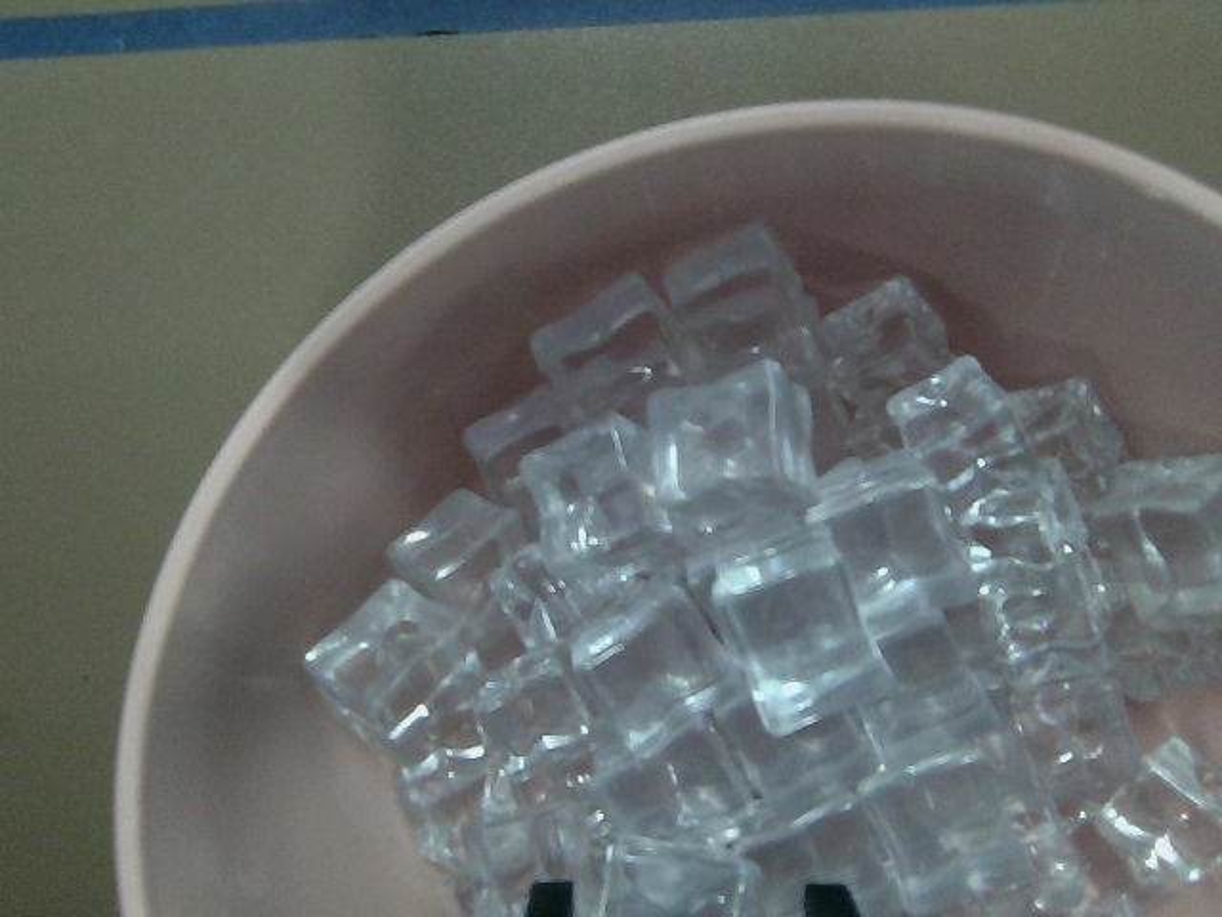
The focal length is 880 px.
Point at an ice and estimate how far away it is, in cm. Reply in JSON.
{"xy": [728, 438], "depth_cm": 15.0}
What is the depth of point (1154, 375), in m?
0.15
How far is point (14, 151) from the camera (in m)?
0.22
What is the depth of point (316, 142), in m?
0.21
